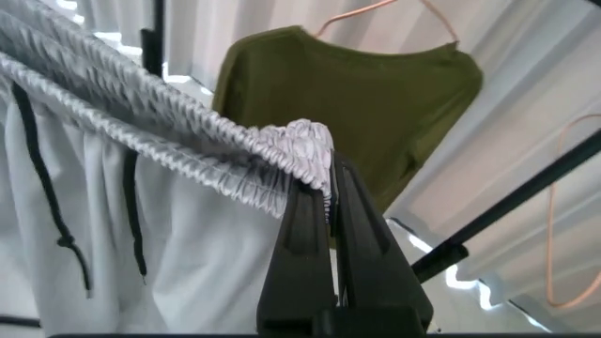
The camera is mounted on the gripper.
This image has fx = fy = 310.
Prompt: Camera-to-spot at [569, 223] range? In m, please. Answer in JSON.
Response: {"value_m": 1.060}

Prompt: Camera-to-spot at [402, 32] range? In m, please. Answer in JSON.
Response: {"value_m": 1.052}

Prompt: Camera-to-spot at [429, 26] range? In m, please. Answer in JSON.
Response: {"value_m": 0.998}

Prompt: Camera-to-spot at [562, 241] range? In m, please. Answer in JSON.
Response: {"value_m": 1.110}

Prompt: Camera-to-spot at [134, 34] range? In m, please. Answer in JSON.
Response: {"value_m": 1.638}

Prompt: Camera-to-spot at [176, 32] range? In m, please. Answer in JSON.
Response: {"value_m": 1.526}

